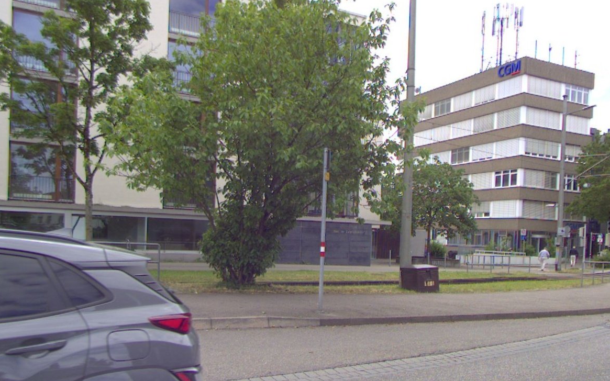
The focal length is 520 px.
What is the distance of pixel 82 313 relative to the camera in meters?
3.63

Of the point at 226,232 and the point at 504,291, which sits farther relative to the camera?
the point at 504,291

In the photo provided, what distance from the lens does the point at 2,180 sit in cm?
2162

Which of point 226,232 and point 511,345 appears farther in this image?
point 226,232

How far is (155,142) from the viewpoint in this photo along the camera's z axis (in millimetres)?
9966

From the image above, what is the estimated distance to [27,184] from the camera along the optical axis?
2444 cm

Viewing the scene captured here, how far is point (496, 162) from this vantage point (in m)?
60.4

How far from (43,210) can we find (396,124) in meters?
16.9

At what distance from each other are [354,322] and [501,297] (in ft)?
18.0

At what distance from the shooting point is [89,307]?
3.56 m

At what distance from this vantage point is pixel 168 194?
1106 centimetres

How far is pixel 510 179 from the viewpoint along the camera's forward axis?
58.9 metres

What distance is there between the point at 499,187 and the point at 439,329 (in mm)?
54828

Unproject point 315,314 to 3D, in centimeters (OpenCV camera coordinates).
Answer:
(20, 211, 901)

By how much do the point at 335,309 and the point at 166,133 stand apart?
4397mm

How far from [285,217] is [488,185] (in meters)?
53.6

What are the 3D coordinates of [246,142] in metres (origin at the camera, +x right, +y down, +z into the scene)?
(-1.17, -0.92, 10.36)

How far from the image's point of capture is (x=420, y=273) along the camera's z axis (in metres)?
14.0

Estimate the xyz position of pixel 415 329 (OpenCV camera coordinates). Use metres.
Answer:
(1.88, 2.27, 8.64)

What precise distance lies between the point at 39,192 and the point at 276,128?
1719 centimetres

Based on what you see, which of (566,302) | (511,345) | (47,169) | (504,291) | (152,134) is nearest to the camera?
(511,345)

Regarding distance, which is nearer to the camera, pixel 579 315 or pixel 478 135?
pixel 579 315

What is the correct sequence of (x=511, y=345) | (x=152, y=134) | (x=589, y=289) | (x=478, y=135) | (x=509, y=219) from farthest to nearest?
(x=478, y=135)
(x=509, y=219)
(x=589, y=289)
(x=152, y=134)
(x=511, y=345)
